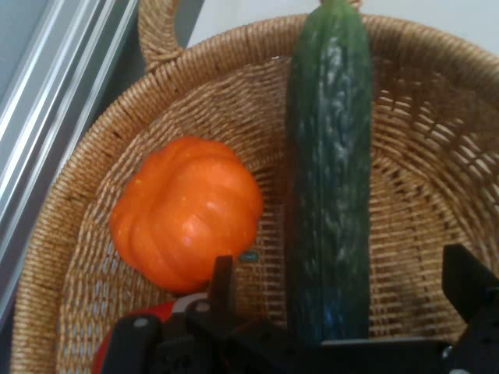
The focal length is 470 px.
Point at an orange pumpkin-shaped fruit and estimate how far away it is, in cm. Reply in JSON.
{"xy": [187, 211], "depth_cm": 20.6}
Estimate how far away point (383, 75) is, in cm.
24.0
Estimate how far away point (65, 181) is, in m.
0.230
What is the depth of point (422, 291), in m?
0.234
